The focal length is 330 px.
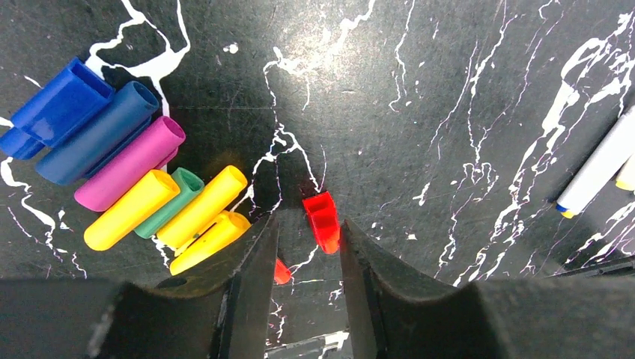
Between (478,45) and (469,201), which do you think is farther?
(469,201)

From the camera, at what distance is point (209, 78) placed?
0.355 feet

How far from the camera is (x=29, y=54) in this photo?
0.09 meters

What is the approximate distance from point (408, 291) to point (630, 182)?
0.848 ft

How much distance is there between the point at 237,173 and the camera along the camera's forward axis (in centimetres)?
12.9

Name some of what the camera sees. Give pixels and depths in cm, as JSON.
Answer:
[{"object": "red pen cap", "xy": [322, 220], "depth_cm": 15.2}]

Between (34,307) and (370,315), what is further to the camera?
(370,315)

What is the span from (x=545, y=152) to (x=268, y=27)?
0.582 ft

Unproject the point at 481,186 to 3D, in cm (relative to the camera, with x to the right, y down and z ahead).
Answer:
(10.0, 0.2, 19.0)

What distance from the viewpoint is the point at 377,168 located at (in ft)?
0.51

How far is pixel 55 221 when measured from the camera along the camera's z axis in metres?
0.12

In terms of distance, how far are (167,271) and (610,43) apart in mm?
239

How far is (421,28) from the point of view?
0.393 ft

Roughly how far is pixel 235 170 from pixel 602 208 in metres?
0.29

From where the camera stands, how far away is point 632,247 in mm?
333

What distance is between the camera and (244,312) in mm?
84

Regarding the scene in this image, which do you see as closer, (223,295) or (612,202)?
(223,295)

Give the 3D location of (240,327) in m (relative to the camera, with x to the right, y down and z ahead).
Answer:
(-0.017, 0.036, 0.079)
